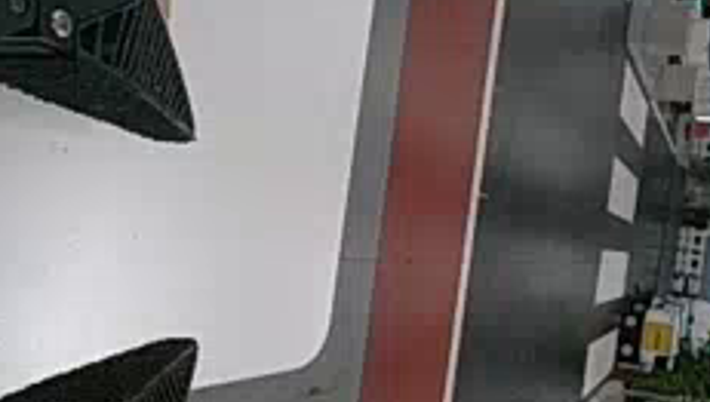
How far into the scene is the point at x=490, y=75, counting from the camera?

10.5 ft

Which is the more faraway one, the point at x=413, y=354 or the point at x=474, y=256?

The point at x=474, y=256

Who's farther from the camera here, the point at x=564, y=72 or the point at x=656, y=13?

The point at x=656, y=13

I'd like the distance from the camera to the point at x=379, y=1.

7.3 ft

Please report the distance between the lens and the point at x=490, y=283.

11.5 ft

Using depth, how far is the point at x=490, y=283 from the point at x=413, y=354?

3.0 ft

